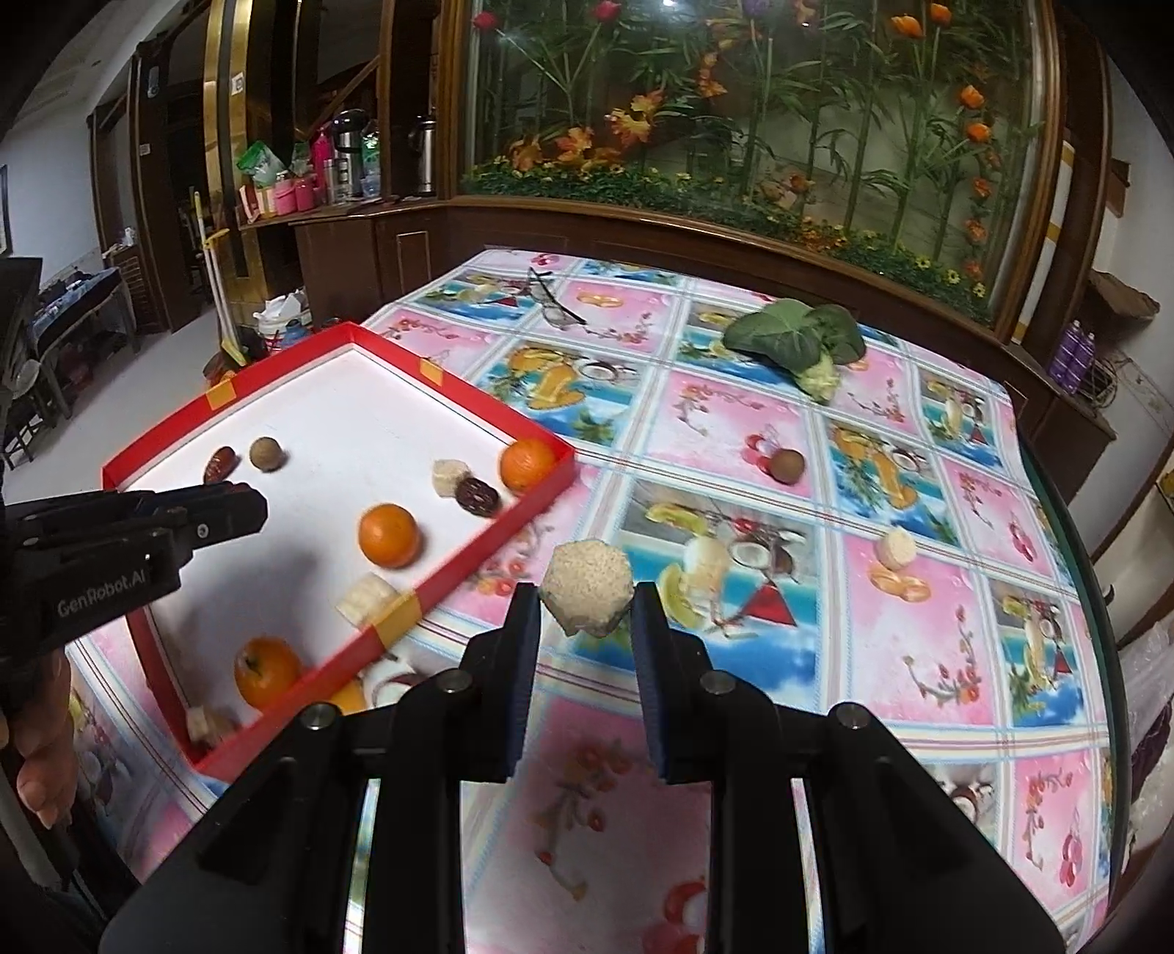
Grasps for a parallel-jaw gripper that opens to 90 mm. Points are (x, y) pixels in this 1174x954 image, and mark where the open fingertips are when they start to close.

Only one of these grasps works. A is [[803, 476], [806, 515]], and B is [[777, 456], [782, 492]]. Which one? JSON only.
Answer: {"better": "B", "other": "slips"}

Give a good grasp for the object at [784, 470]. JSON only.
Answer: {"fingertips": [[748, 456], [817, 491]]}

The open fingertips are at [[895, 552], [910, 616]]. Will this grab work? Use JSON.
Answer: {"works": false, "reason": "finger_hits_object"}

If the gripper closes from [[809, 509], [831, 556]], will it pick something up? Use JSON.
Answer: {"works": false, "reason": "misses"}

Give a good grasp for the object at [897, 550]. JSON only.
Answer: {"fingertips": [[867, 531], [916, 579]]}

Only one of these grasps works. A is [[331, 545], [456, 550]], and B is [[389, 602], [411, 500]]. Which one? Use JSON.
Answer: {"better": "A", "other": "blocked"}

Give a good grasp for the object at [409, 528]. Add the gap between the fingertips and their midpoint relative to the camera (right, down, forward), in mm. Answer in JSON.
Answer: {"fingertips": [[343, 564], [440, 530]], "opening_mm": 52, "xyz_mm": [-94, 31, 207]}

